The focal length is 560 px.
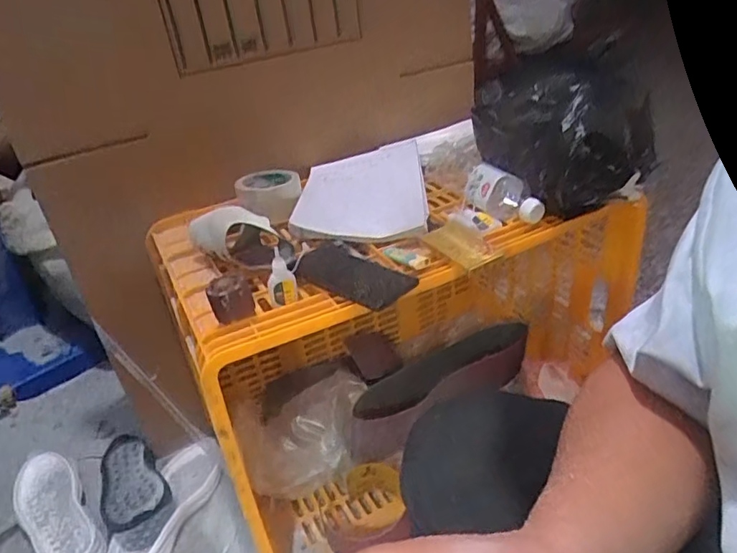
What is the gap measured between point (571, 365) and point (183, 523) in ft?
2.46

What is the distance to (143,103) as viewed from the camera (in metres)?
0.83

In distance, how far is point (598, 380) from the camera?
1.229 feet

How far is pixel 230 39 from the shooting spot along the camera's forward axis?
78.5 centimetres

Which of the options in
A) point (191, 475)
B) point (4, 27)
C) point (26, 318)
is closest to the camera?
point (4, 27)

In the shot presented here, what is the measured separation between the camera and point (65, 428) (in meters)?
1.21

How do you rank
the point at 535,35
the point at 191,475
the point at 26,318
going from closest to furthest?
the point at 191,475 < the point at 26,318 < the point at 535,35

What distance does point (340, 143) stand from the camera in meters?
1.34

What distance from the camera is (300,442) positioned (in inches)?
35.93

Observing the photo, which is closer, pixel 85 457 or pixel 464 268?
pixel 464 268

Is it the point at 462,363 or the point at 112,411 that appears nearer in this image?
the point at 462,363

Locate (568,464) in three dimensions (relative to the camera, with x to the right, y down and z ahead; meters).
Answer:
(0.110, 0.104, 0.309)

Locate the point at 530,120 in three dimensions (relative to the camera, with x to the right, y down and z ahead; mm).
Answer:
(215, -206, 740)

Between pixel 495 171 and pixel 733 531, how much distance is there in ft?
1.80

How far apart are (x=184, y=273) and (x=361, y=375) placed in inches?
16.25

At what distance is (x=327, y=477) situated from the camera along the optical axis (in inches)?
36.02

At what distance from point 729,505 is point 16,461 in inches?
49.50

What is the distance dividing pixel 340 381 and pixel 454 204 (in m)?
0.40

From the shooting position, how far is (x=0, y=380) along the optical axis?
1268 millimetres

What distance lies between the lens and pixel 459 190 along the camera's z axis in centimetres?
88.4

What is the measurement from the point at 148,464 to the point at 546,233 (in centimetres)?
79.5

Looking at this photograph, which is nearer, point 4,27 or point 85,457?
point 4,27

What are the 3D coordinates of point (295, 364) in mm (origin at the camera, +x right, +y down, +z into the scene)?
(-144, 174, 1108)
